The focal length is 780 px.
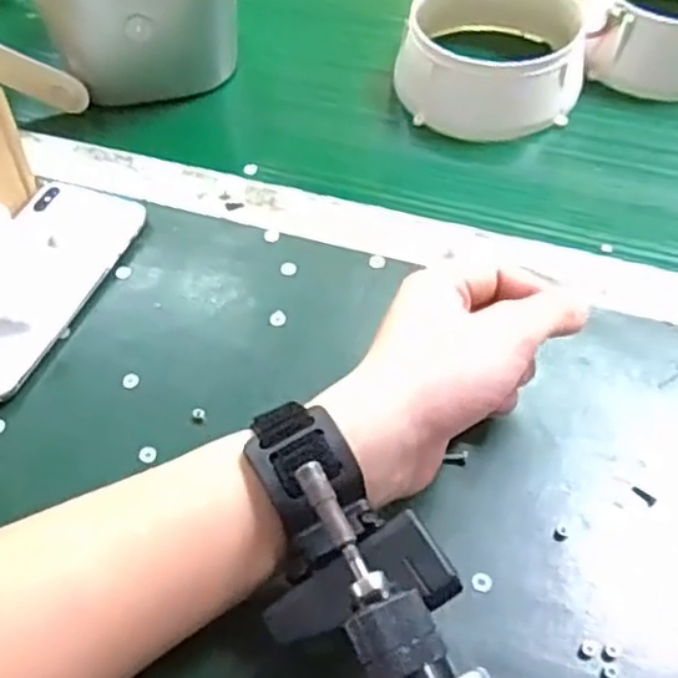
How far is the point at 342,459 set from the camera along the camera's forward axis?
0.958ft

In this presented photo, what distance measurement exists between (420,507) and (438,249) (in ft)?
0.559

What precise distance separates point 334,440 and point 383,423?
0.021m

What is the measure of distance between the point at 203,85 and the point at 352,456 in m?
0.383

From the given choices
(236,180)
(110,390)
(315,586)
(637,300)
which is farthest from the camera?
(236,180)

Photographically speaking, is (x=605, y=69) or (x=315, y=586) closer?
(x=315, y=586)

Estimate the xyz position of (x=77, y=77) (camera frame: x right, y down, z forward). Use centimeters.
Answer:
(-18.5, -18.4, 55.1)

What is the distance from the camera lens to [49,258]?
453 mm

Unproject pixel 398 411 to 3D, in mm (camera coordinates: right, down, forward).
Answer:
(22, 29, 304)

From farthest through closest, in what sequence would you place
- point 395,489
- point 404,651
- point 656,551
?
point 656,551
point 395,489
point 404,651

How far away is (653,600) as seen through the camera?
34.7cm

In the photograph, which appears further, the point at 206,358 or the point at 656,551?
the point at 206,358

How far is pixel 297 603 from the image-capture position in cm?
28.7

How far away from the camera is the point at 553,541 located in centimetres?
36.1

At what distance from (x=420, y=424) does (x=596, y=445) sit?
125 millimetres

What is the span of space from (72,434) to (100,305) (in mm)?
85

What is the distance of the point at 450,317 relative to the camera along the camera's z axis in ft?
1.127

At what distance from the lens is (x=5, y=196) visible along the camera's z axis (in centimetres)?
46.5

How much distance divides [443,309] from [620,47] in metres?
0.309

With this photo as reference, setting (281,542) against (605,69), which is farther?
(605,69)

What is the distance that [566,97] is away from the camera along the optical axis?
0.540 m

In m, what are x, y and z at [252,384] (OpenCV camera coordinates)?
(-0.047, 0.025, 0.420)

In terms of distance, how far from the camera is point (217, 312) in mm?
444
